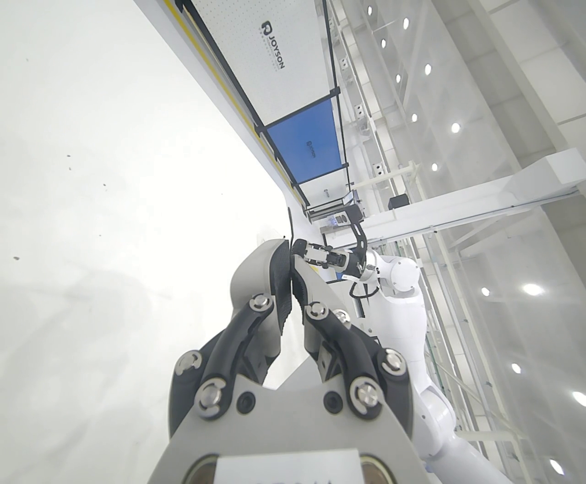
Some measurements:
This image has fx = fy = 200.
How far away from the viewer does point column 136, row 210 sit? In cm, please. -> about 21 centimeters
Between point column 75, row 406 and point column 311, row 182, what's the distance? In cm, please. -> about 314 centimeters
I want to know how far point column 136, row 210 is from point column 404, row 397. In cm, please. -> about 26 centimeters
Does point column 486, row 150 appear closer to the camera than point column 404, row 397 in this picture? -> nope
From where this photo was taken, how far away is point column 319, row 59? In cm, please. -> about 160 centimeters
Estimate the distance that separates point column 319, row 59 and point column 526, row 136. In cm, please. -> about 261 centimeters
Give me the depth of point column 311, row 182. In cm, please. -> about 304 centimeters
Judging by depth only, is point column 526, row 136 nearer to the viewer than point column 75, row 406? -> nope
